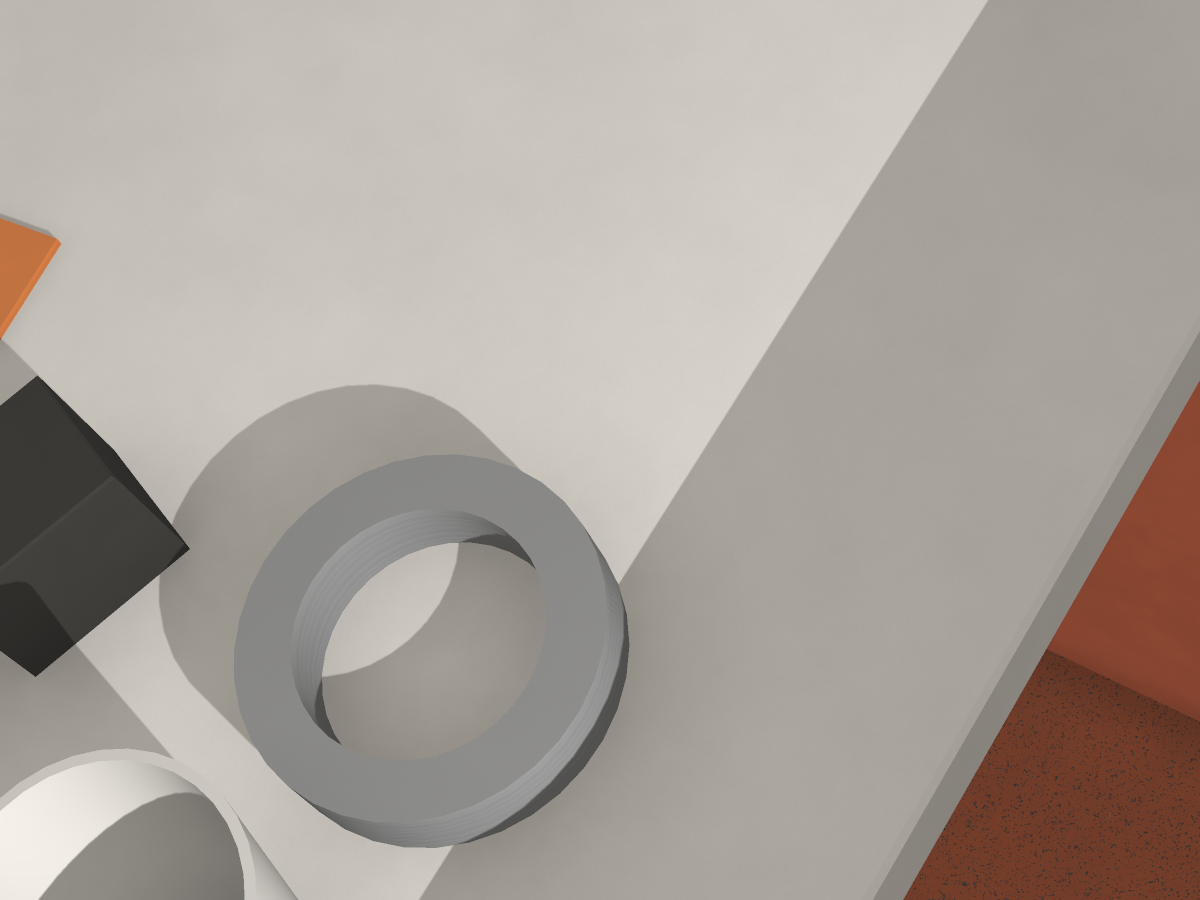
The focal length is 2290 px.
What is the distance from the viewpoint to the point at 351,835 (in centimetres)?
64.9

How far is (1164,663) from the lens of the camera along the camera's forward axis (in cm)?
141.2

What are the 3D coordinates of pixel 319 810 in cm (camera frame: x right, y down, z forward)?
(-7.9, 10.1, 64.5)

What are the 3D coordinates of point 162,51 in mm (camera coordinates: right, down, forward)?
(-153, -139, 801)

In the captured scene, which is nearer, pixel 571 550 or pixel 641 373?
pixel 571 550

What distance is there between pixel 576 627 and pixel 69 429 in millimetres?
164

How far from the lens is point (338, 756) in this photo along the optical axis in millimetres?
634

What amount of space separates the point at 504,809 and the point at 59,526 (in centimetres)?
15.4

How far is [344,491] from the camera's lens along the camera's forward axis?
0.671 m

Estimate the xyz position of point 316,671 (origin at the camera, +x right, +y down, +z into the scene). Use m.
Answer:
(-0.083, 0.065, 0.670)

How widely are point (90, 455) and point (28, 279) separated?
0.409 feet

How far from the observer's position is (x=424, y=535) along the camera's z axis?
677mm

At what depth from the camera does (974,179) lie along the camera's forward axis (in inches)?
27.13

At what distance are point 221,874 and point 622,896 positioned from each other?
0.110 meters

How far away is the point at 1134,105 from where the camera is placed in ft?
2.249

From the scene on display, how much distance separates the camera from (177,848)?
2.024ft

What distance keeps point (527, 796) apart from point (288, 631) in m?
0.086

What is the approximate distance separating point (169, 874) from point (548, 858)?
104mm

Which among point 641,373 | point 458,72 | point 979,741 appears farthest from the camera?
point 458,72

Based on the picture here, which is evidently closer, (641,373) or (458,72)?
(641,373)

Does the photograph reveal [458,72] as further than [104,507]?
Yes

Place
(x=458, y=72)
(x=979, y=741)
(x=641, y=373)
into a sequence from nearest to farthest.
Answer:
(x=979, y=741) < (x=641, y=373) < (x=458, y=72)

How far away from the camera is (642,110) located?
2.407 feet
